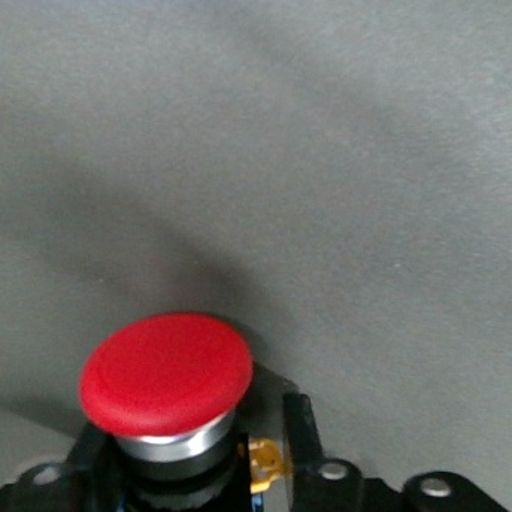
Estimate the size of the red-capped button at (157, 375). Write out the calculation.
Real span ≈ 3.5 cm
Edges: (80, 381), (251, 368)
Span in the image = √((251 - 80)² + (381 - 368)²) = 171 px
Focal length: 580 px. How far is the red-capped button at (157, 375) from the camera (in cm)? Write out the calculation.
Depth = focal length · real span / span in the image = 580 · 3.5 / 171 = 11.9 cm
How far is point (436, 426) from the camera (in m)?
0.159
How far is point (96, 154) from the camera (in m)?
0.128
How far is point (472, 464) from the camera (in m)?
0.165
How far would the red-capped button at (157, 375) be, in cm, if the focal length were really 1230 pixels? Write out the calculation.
Depth = focal length · real span / span in the image = 1230 · 3.5 / 171 = 25.2 cm
